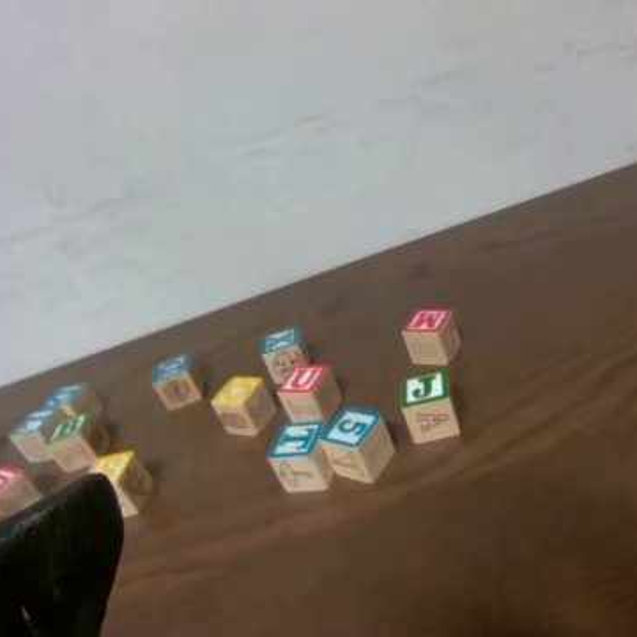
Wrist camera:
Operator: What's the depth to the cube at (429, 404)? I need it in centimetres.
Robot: That's 34.3 centimetres.
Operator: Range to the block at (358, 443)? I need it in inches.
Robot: That's 12.9 inches.
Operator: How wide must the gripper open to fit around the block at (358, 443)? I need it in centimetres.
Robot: roughly 4.1 centimetres
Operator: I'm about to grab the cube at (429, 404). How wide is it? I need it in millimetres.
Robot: Best guess: 30 millimetres.
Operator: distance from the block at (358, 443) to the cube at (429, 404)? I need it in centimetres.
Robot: About 4.8 centimetres apart.
